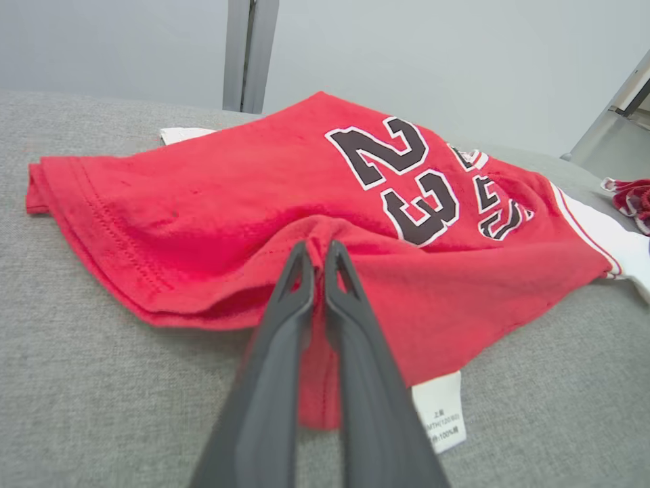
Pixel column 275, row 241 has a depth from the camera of 15.7 centimetres.
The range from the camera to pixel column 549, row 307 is 21.5 centimetres.
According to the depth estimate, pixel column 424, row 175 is 22.1 centimetres from the camera.
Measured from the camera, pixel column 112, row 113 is 26.2 centimetres away.
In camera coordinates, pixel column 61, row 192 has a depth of 15.6 centimetres.
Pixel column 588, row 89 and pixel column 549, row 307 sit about 93.7 centimetres from each other.
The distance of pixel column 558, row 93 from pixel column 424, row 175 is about 86.0 centimetres.
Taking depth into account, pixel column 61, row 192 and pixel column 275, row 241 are 11.2 centimetres apart.
